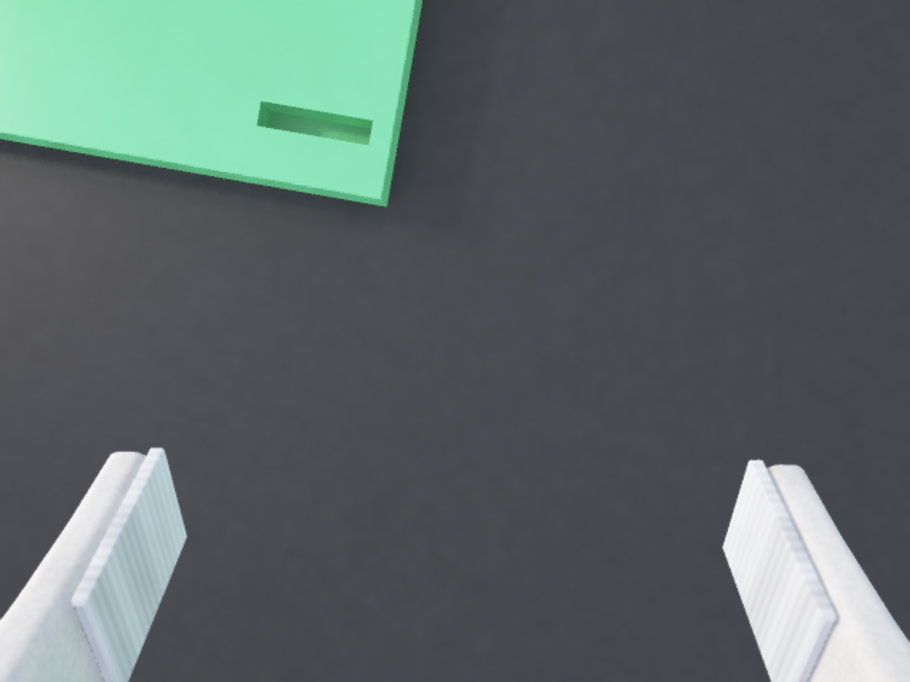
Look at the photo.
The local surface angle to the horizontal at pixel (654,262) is 0°.
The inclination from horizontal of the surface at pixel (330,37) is 0°.
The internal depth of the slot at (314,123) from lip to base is 16 millimetres.
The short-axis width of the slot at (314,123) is 10 millimetres.
